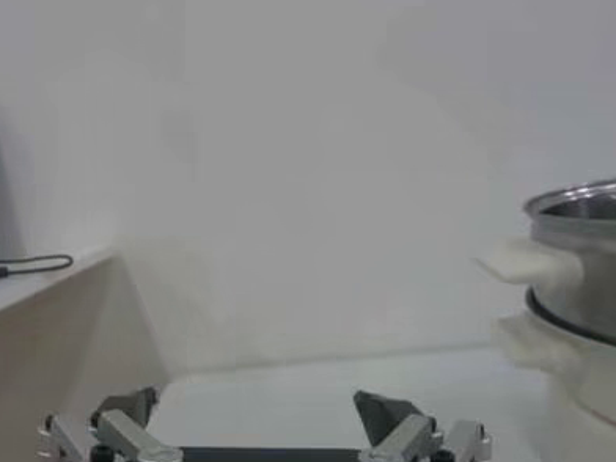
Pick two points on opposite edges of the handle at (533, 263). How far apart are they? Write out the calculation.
Real size ≈ 6.2 cm
Opposite edges: (485, 254), (581, 273)
Size in pixels = √((581 - 485)² + (273 - 254)²) = 98 px
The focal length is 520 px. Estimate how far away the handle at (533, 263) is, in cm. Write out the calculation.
Depth = focal length · real size / size in pixels = 520 · 6.2 / 98 = 32.9 cm
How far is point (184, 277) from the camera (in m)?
0.742
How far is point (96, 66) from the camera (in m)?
0.713
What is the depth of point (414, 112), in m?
0.639
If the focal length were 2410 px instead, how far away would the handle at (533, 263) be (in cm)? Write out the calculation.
Depth = focal length · real size / size in pixels = 2410 · 6.2 / 98 = 152.5 cm
